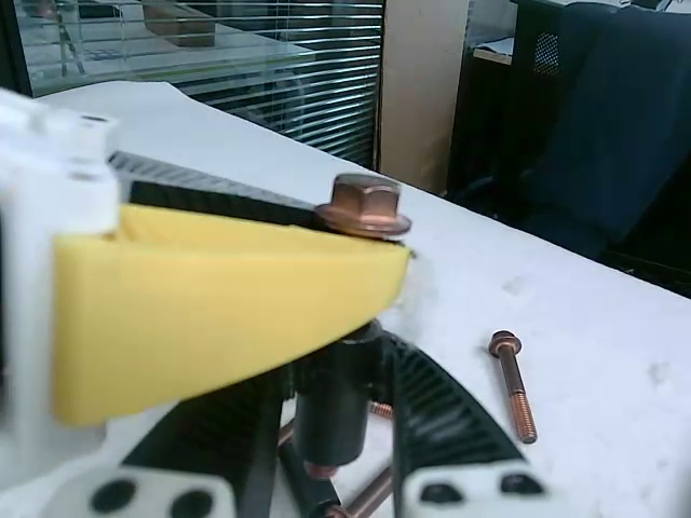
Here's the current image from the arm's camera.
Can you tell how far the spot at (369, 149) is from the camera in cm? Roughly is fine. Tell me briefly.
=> Depth: 131 cm.
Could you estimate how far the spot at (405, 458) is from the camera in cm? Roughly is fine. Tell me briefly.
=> About 8 cm.
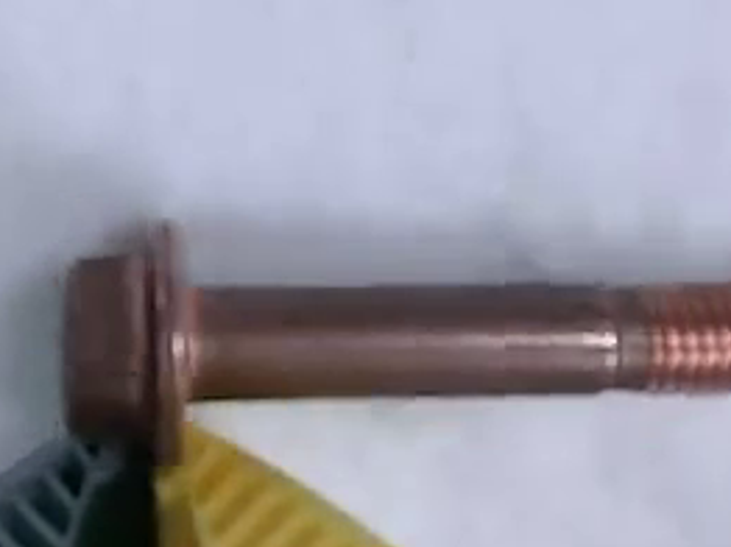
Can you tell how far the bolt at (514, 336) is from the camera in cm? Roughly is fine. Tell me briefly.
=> Depth: 11 cm.
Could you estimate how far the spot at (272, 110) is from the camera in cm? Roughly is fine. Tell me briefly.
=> About 11 cm.
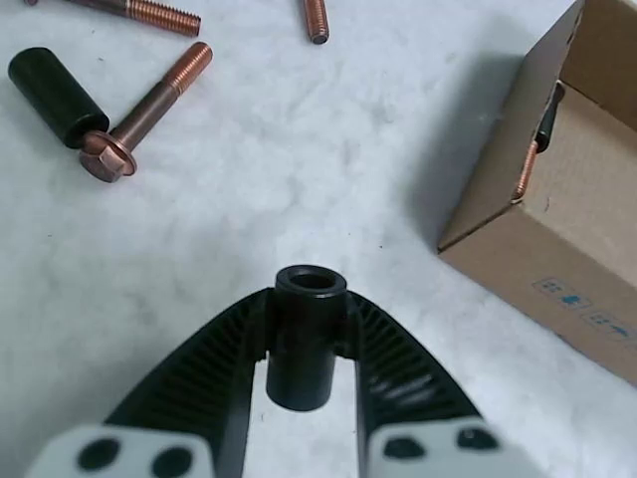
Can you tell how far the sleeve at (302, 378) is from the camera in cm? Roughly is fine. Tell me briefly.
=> Depth: 12 cm.
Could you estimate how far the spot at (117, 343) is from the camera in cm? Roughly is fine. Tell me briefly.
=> About 15 cm.
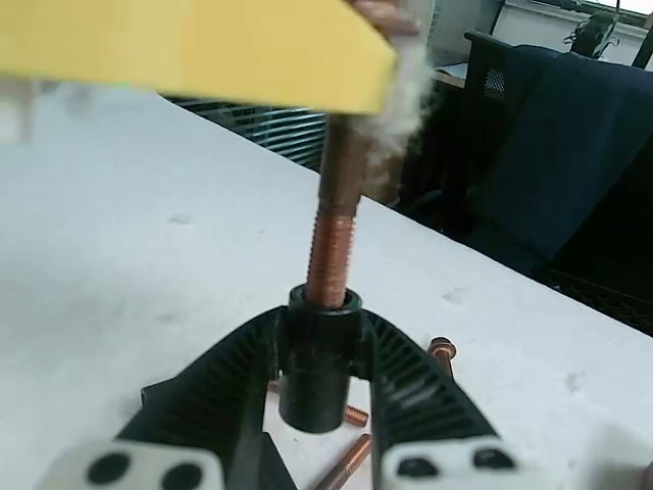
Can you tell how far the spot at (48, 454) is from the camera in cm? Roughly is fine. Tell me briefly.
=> Depth: 22 cm.
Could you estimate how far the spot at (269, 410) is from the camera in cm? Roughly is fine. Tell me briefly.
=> About 26 cm.
